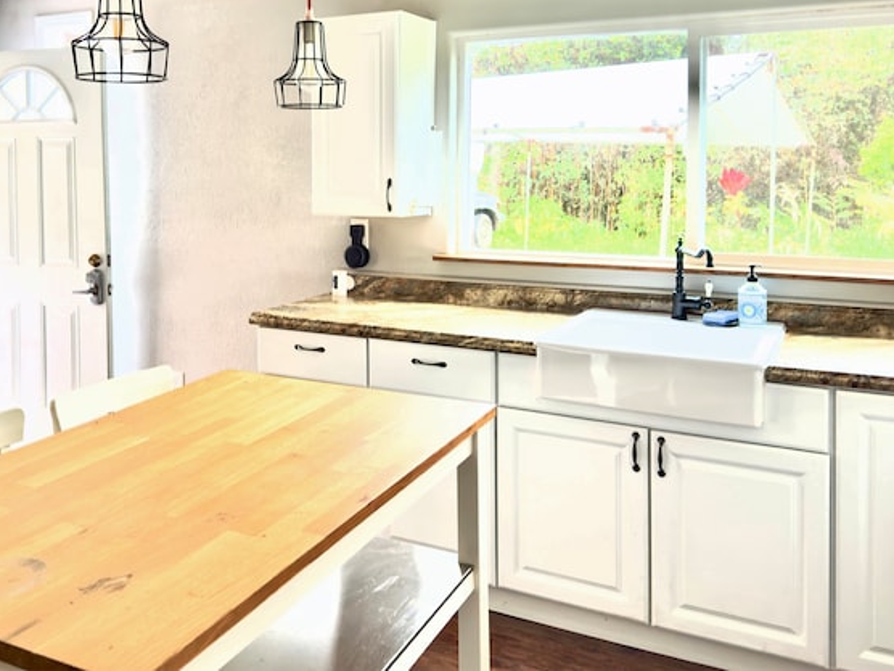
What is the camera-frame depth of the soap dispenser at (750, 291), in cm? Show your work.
Opposite edges: (752, 264), (752, 325)
True size across the line of sight ≈ 19.3 cm
Apparent size = 325 − 264 = 61 px
Focal length ≈ 920 px
Depth = focal length × true size / apparent size = 920 × 19.3 / 61 = 291.1 cm
